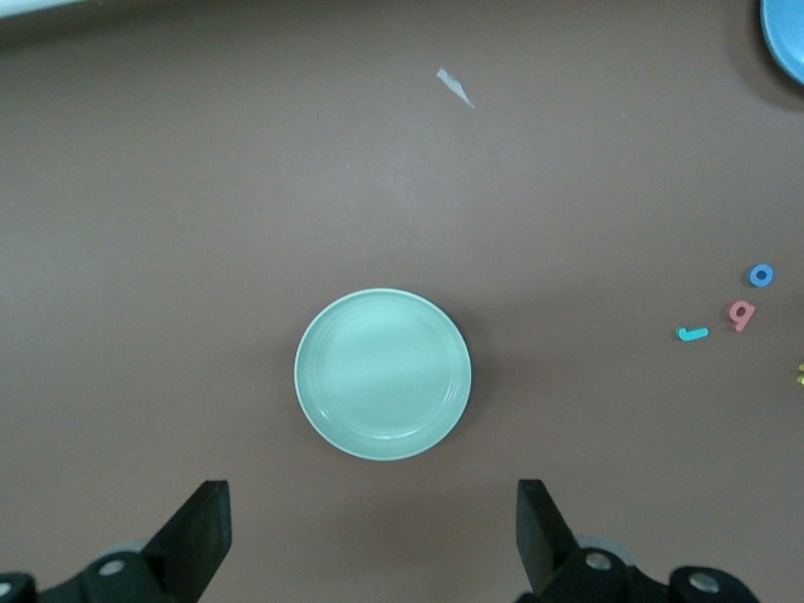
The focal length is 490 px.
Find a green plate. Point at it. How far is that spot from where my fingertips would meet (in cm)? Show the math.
Where the fingertips would meet: at (375, 491), depth ≈ 16.4 cm
Green plate: at (383, 367), depth ≈ 56.4 cm
Forward = object depth − fingertip depth = 56.4 − 16.4 = 40.0 cm
Right of the fingertips ≈ -1.5 cm
Down from the fingertips ≈ 0.8 cm
Straight-line distance = √(forward² + right² + down²) = √(40.0² + (-1.5)² + 0.8²) = 40.0 cm
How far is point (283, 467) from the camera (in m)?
0.59
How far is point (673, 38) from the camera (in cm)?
50.8
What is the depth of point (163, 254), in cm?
55.7
